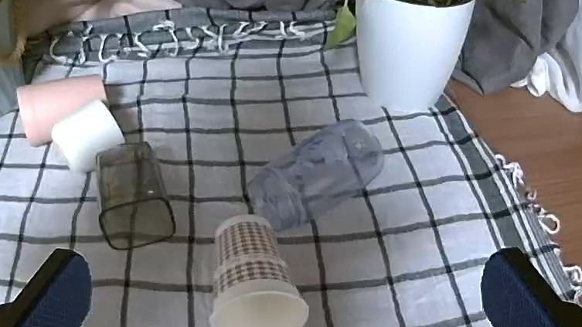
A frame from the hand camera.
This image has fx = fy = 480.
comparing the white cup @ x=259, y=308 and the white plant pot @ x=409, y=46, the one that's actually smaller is the white cup.
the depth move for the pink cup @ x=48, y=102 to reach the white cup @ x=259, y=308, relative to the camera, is closer
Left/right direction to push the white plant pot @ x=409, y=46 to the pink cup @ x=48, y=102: left.
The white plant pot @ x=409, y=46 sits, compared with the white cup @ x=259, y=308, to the right in the photo.
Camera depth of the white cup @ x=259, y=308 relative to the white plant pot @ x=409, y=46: closer.
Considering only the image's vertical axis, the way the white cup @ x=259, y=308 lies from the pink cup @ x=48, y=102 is down.
